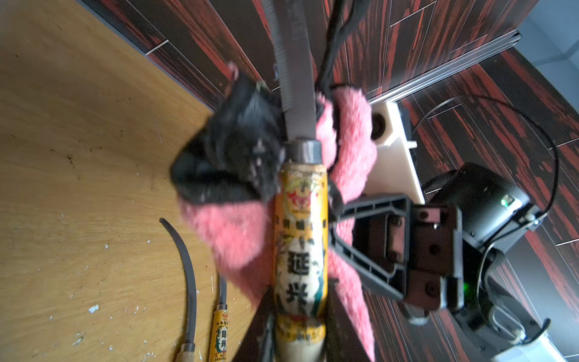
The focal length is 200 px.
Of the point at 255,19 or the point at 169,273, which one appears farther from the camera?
the point at 255,19

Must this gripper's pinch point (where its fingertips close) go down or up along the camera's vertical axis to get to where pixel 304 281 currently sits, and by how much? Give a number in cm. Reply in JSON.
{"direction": "up", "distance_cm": 1.9}

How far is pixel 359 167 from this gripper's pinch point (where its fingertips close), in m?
0.068

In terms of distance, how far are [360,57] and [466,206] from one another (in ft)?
1.697

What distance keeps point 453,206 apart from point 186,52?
0.508m

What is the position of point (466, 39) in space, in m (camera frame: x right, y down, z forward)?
(0.529, -0.421, 0.631)

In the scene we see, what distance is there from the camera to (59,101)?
0.232 metres

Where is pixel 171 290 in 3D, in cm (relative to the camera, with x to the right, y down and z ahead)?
(-16.9, 13.6, 27.3)

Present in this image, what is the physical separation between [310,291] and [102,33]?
1.541 ft

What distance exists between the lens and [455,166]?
65.0 centimetres

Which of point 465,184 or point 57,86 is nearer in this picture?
point 465,184

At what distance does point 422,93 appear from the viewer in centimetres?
74.4

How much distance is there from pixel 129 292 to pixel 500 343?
0.377 metres

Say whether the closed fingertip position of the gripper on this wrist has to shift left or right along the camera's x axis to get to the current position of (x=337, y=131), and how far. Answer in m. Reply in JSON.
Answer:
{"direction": "right", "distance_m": 0.022}

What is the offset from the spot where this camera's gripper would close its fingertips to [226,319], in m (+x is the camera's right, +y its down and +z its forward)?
(-0.110, 0.150, 0.225)

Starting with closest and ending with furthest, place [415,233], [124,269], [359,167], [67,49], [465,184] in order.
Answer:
1. [359,167]
2. [415,233]
3. [465,184]
4. [124,269]
5. [67,49]

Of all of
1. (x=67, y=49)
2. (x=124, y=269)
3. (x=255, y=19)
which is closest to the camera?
(x=124, y=269)

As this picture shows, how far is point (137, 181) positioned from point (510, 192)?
0.417 metres

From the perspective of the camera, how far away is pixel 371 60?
1.924 ft

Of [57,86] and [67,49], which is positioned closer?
[57,86]

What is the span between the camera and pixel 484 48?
68.7cm

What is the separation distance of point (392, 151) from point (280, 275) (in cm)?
13.5

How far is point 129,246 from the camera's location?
245mm

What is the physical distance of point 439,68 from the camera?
714 millimetres

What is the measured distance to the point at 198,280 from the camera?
31.8 centimetres

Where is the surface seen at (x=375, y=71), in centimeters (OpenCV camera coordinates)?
(24.5, -32.7, 63.3)

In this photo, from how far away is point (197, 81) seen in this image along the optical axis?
0.480 m
